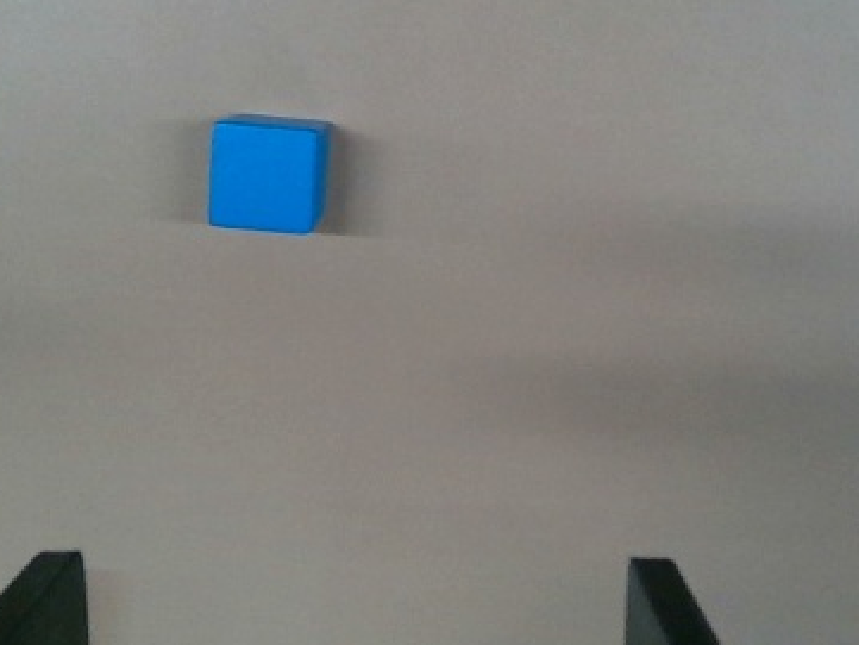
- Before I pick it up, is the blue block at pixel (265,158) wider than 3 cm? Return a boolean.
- True
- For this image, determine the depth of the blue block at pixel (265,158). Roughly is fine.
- Looks like 42 cm.
